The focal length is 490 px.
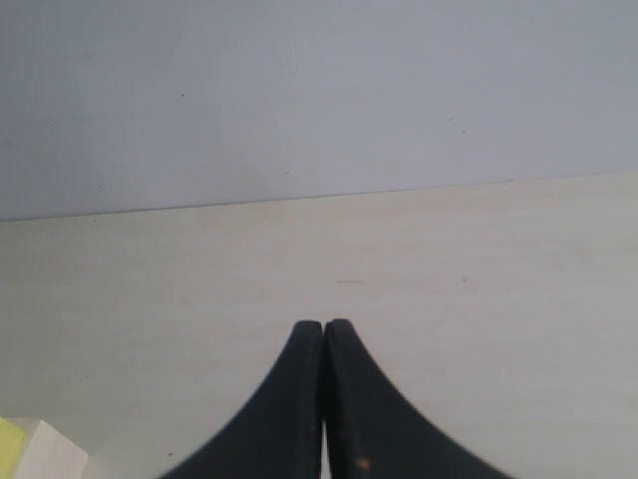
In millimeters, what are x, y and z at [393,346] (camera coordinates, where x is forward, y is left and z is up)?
(474, -73, -122)

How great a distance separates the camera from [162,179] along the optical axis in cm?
63.7

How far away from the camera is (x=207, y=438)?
1.442ft

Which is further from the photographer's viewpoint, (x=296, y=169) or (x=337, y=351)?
(x=296, y=169)

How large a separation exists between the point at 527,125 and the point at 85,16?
474 mm

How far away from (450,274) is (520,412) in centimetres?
15.3

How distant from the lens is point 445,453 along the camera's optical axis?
6.6 cm

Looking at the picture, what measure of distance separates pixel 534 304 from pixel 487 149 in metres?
0.190

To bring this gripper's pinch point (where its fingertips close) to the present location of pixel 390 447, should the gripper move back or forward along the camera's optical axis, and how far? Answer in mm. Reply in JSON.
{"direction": "back", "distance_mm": 53}

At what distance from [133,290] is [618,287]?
1.696 ft

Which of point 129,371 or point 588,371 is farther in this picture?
point 129,371

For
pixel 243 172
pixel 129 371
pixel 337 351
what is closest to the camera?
pixel 337 351

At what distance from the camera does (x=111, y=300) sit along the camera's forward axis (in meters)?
0.572

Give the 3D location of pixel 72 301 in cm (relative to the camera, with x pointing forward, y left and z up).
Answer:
(58.0, 28.8, -9.6)

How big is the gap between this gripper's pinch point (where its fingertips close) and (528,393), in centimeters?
37.0

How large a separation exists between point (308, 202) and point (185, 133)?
175 mm

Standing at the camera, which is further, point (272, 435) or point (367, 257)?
point (367, 257)

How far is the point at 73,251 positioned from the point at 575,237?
606mm

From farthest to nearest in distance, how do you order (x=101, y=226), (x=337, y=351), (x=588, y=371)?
(x=101, y=226), (x=588, y=371), (x=337, y=351)

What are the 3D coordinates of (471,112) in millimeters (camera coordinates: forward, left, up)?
(541, -168, 118)

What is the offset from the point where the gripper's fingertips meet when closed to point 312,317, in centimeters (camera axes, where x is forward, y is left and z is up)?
(39.1, 0.7, -6.8)

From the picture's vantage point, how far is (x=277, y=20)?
478mm

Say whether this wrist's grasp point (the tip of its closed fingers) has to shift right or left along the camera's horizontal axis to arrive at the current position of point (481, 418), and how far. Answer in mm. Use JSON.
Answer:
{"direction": "right", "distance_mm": 136}

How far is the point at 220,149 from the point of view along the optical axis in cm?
59.7

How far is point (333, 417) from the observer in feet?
0.308

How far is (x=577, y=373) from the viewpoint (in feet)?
1.405

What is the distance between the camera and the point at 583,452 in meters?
0.384
